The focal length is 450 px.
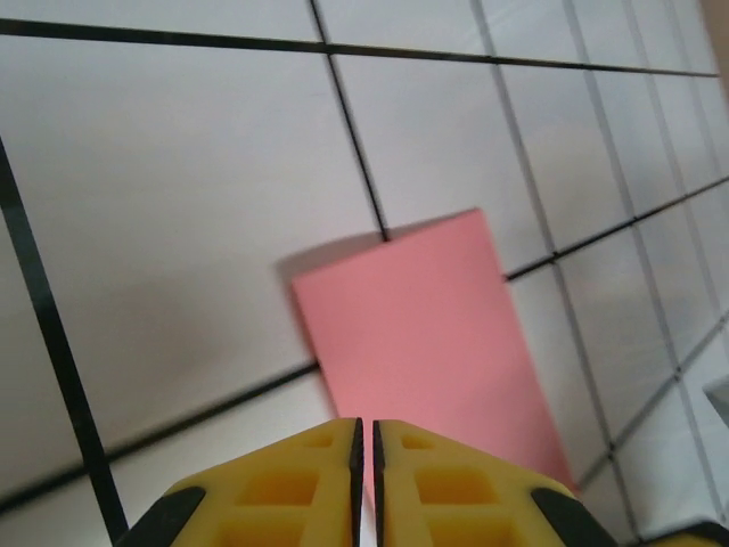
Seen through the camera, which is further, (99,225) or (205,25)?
(205,25)

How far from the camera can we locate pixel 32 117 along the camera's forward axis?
0.333 ft

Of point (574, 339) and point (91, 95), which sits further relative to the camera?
point (574, 339)

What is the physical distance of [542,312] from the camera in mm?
205

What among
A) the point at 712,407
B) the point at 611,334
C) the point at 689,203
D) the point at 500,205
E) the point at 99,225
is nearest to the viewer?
the point at 99,225

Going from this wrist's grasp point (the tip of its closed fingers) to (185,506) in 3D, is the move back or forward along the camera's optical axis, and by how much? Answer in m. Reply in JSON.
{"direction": "back", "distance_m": 0.034}

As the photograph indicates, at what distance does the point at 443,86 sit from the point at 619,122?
0.168 m

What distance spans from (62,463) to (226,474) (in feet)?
0.169

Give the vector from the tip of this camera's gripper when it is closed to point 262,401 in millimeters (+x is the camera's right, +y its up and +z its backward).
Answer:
(-29, 0, -28)

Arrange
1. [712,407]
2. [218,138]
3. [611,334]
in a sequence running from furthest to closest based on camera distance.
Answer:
[712,407], [611,334], [218,138]

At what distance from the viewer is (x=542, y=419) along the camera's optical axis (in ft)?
0.632

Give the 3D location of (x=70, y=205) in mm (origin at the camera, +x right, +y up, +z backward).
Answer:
(-67, 16, -103)

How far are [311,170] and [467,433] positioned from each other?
0.109m

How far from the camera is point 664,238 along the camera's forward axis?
30.3cm

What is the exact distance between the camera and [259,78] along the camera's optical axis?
138mm

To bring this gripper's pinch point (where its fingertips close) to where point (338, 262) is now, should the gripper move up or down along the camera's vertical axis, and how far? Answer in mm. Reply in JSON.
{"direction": "up", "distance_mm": 38}

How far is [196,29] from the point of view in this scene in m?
0.128

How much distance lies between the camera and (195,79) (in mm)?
126

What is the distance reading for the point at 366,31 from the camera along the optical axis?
0.168 m

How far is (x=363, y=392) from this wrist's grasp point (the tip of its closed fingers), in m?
0.048

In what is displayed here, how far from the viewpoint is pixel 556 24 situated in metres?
0.261

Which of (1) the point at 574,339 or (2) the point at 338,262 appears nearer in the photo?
(2) the point at 338,262

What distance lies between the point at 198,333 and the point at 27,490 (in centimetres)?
4.6

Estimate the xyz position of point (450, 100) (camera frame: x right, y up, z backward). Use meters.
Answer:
(0.037, 0.075, -0.191)

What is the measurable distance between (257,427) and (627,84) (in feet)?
1.089

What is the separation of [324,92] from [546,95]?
0.147 metres

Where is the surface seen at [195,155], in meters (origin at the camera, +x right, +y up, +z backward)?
(-0.046, 0.033, -0.122)
